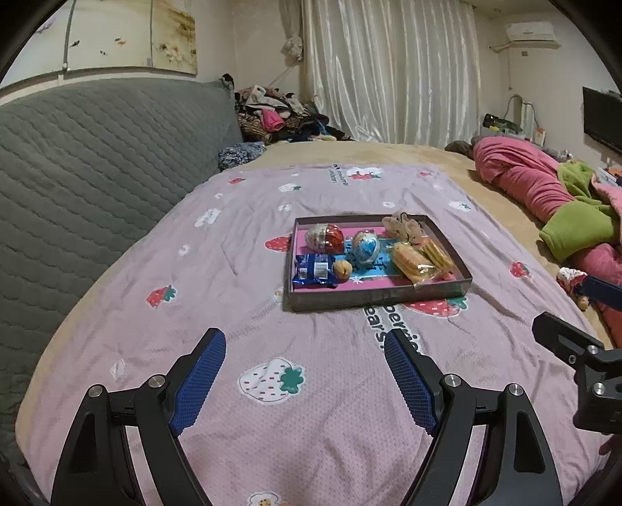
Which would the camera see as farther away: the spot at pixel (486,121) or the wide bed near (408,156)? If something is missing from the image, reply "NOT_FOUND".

the spot at pixel (486,121)

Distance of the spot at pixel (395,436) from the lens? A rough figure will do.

185 millimeters

